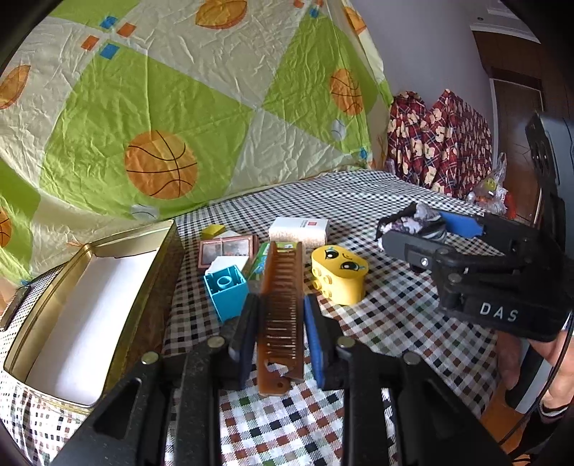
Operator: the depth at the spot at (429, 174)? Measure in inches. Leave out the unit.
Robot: 26.7
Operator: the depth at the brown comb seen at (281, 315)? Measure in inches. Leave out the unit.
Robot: 4.3
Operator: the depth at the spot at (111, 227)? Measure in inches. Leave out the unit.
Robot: 15.5
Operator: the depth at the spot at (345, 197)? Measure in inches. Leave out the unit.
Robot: 17.6
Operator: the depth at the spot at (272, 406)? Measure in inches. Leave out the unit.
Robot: 4.5
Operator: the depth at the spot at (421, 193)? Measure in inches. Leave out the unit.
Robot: 17.3
